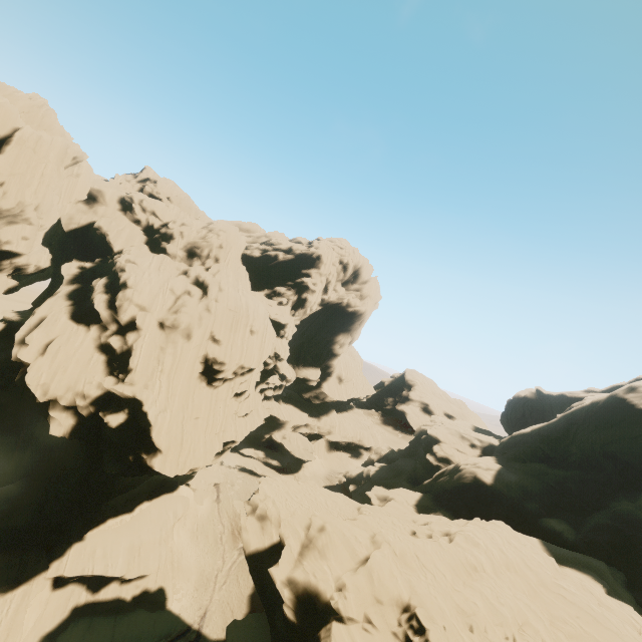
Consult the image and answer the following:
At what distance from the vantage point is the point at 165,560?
3856 centimetres

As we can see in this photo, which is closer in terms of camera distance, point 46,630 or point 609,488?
point 46,630

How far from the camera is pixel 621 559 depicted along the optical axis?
99.1 feet

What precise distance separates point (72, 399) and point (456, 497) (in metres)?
45.4

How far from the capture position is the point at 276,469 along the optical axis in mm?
62438

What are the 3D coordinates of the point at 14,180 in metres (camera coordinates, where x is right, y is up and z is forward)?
(-28.97, 13.32, 30.34)

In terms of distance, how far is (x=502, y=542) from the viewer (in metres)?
28.0

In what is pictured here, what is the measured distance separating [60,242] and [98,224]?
625cm

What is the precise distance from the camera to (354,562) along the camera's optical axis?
77.0 feet

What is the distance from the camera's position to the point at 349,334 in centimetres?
7569

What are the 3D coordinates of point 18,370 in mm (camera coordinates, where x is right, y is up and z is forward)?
(-29944, -4916, 31781)

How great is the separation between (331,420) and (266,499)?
4801cm

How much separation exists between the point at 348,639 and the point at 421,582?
20.6 feet

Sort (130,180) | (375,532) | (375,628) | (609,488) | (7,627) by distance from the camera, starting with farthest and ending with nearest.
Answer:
(130,180) > (609,488) > (7,627) > (375,532) > (375,628)

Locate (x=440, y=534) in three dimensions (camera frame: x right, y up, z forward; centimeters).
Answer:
(1086, -1931, 2908)

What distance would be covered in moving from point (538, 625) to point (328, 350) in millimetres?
56894

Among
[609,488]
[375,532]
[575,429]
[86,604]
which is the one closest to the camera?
[375,532]

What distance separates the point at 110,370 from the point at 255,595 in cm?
3281

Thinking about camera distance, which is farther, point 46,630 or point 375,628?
point 46,630

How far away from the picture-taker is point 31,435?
3055 cm

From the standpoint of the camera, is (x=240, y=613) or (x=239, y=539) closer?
(x=240, y=613)

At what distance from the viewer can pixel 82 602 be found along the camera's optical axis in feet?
105

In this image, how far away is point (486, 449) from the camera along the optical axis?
54969 mm
